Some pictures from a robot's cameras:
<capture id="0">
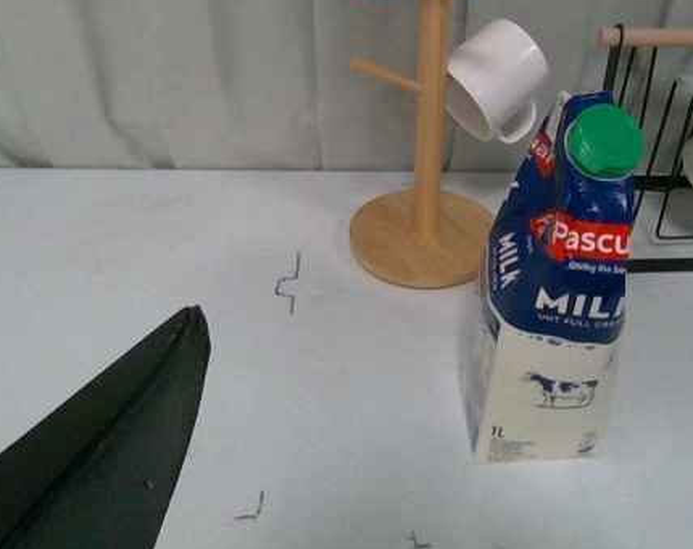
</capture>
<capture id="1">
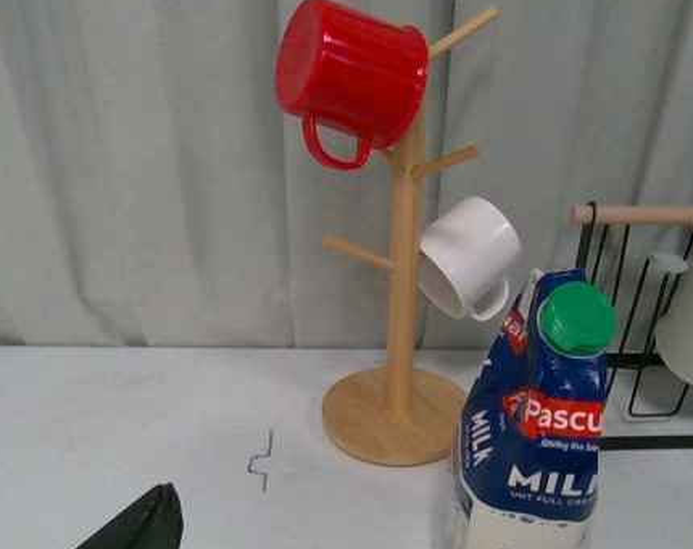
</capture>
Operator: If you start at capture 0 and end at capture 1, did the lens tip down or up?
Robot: Up
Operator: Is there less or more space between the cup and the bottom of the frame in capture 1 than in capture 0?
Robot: Less
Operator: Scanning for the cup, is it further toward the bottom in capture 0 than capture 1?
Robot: No
